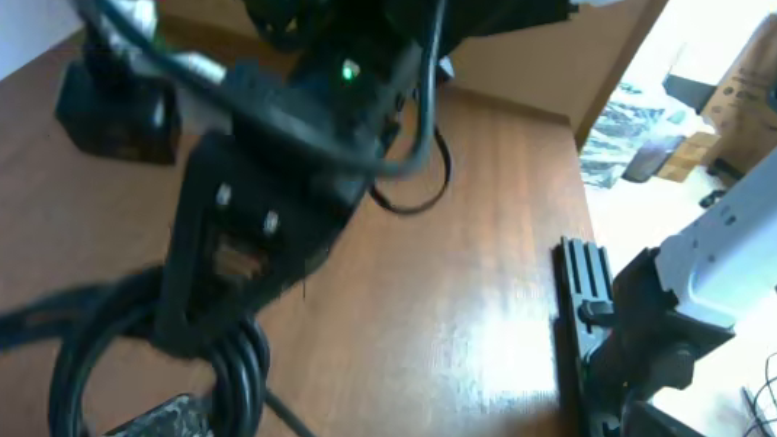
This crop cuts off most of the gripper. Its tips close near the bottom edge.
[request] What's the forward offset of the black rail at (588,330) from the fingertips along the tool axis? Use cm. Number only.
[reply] 34.5
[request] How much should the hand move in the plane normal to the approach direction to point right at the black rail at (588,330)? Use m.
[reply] 0.177 right, 0.216 down
